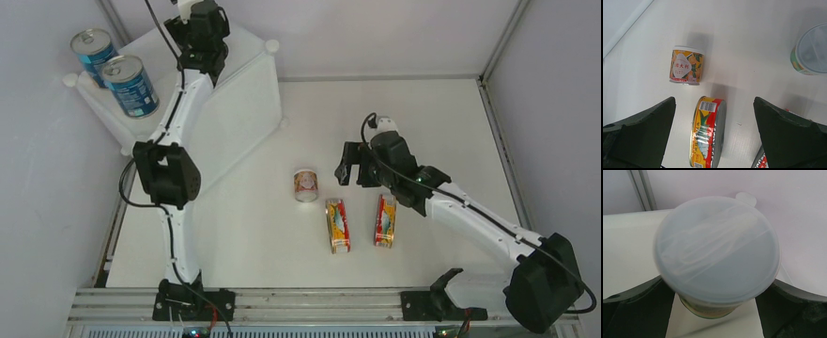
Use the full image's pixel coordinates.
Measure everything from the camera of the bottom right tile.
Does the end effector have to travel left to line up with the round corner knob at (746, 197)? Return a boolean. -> false
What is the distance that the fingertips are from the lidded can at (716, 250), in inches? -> 3.1 inches
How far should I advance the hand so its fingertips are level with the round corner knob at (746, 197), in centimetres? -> 13.1 centimetres
